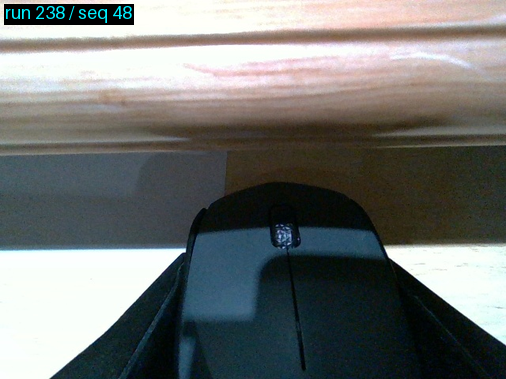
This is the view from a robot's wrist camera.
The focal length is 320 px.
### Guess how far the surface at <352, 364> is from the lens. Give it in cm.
about 6.8 cm

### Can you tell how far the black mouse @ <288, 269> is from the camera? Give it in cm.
about 8.0 cm

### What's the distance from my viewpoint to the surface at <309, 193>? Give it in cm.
about 10.1 cm

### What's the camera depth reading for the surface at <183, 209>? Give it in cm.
about 11.5 cm

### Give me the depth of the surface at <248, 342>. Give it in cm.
about 7.0 cm

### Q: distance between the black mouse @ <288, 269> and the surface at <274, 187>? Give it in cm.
about 3.2 cm

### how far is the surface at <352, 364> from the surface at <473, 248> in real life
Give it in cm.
about 6.6 cm

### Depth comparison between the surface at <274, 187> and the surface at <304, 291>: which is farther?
the surface at <274, 187>

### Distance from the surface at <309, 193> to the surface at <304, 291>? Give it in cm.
about 3.4 cm

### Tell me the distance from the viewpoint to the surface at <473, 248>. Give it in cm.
about 10.5 cm

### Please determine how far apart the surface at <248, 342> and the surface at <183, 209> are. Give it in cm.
about 5.8 cm

